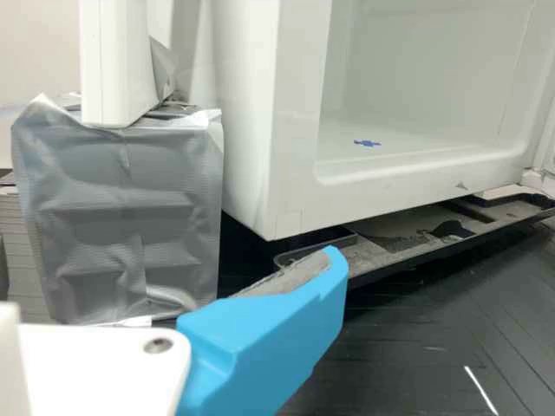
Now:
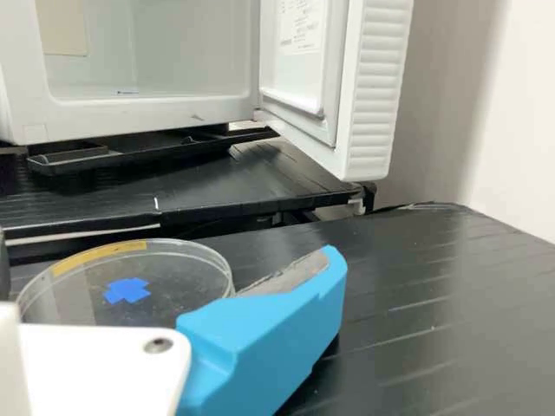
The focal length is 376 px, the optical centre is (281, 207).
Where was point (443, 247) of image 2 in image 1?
out of view
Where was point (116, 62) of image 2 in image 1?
[324, 90]
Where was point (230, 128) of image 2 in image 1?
[489, 195]
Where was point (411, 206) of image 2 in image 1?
out of view
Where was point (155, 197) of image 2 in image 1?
[465, 360]
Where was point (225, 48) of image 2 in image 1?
[497, 83]
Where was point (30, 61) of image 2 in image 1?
[304, 127]
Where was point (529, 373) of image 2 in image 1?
out of view
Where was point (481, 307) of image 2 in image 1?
out of view
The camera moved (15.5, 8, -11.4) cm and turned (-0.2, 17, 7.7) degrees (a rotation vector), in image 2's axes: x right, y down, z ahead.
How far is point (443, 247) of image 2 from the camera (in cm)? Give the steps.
Match in image 1: out of view, so can't triangulate
Depth ≈ 24.0 cm
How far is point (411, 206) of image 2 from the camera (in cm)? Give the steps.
Match in image 1: out of view, so can't triangulate
Depth ≈ 30.7 cm
